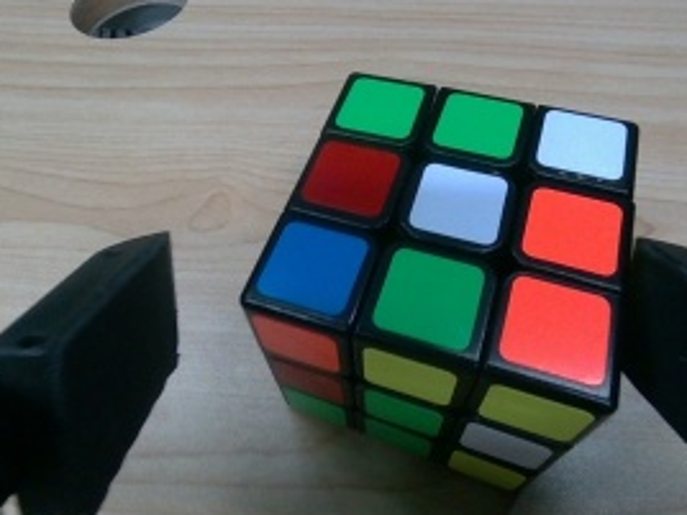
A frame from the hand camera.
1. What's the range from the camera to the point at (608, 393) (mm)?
around 66 millimetres
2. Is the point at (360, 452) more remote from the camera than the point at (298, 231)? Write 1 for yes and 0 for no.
1
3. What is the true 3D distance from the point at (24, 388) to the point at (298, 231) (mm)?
around 39 millimetres
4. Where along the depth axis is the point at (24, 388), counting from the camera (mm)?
around 63 millimetres
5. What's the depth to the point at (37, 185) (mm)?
around 176 millimetres
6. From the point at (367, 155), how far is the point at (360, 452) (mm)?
around 72 millimetres
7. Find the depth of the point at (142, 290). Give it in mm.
around 82 millimetres
